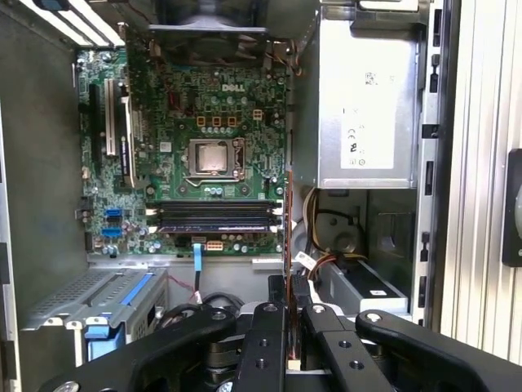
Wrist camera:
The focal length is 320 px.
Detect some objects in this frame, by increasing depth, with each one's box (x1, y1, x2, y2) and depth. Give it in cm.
1. black cooling fan: [149, 0, 268, 66], 24.7 cm
2. green expansion card: [77, 39, 287, 257], 38.9 cm

